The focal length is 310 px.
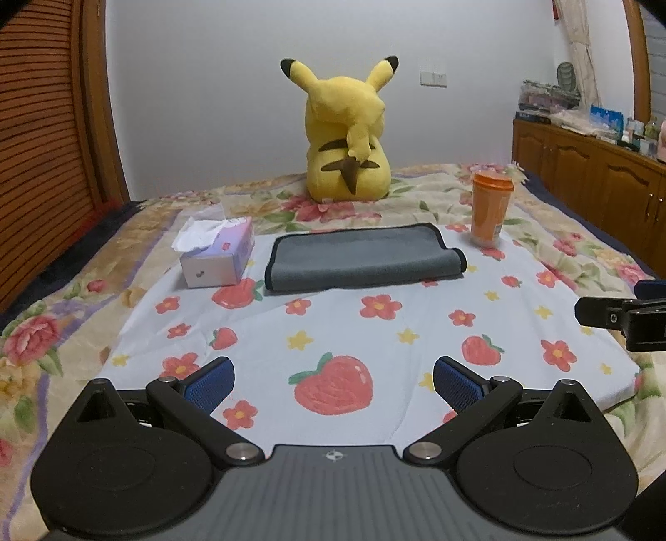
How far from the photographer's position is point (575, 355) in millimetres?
287

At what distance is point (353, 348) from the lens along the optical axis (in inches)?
13.26

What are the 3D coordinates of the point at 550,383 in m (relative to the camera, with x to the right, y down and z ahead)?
(0.228, 0.102, 0.262)

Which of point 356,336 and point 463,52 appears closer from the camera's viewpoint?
point 356,336

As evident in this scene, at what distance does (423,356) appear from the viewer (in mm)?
317

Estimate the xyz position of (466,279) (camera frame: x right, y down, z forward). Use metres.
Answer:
(0.198, -0.014, 0.443)

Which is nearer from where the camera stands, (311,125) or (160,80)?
(311,125)

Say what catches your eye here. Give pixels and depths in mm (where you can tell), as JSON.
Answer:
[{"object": "strawberry-print sheet", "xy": [375, 333], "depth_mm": 355}, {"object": "bed", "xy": [63, 333]}, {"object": "yellow plush toy", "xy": [348, 137], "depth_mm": 701}, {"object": "orange cup", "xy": [489, 208], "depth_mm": 488}, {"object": "towel", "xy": [362, 258], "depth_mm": 472}, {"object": "tissue box", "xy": [219, 258], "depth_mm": 432}]

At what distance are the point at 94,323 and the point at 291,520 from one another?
20.27 inches

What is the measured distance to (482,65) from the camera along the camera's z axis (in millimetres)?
1378

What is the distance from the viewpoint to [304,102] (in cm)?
149.3

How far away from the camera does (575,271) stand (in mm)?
470

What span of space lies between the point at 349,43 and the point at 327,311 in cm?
166.1

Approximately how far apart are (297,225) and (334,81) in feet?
1.28

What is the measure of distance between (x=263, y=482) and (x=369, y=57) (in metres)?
1.88

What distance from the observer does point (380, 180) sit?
2.557ft

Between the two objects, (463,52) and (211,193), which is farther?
(463,52)

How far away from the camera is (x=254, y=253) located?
54.3 centimetres
